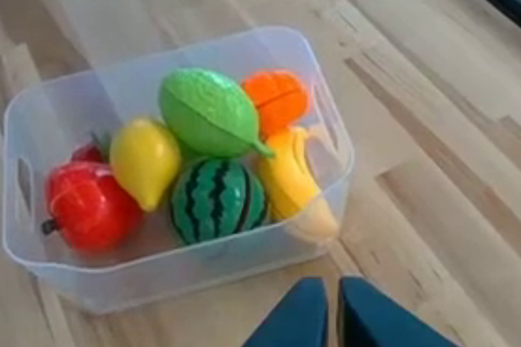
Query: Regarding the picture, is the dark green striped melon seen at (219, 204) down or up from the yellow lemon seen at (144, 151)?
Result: down
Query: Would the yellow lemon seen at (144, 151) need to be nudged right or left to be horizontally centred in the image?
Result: right
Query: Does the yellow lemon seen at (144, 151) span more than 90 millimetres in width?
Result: nope
